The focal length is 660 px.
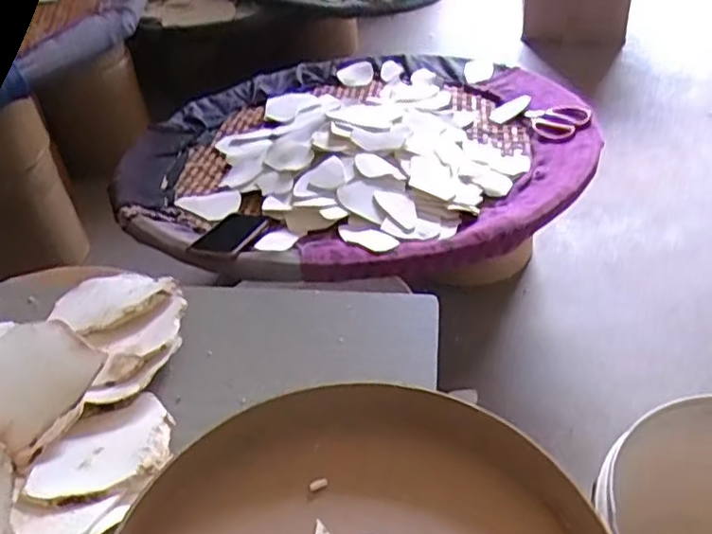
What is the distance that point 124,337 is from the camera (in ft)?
1.838

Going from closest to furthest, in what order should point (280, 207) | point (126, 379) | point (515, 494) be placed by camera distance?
1. point (515, 494)
2. point (126, 379)
3. point (280, 207)

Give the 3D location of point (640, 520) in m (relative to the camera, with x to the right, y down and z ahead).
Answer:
(0.360, 0.320, 0.837)

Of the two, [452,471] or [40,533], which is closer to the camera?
[40,533]

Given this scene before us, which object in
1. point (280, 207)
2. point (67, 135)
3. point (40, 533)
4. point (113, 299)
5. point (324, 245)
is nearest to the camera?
point (40, 533)

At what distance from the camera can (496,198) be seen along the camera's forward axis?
1043 mm

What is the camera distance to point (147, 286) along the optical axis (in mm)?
620

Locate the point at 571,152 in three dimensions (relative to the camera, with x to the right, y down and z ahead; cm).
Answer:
(35.1, -18.6, 107.8)

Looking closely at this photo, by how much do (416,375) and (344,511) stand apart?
0.518ft

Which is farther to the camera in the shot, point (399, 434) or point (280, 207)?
point (280, 207)

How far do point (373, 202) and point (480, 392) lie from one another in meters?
0.394

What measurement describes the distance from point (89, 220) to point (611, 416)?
1.333 meters

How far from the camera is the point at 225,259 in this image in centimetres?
95.1

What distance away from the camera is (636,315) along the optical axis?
1.179 meters

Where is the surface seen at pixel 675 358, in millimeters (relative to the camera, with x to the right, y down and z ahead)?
(545, 156, 1129)

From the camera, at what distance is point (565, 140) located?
1126 mm

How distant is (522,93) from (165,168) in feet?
2.286

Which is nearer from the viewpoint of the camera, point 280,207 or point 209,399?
point 209,399

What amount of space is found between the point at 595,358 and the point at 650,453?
1.289ft

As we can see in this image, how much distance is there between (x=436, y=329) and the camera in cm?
59.6

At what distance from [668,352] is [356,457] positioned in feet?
2.786

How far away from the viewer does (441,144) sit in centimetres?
116.5

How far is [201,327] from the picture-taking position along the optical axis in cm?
60.1
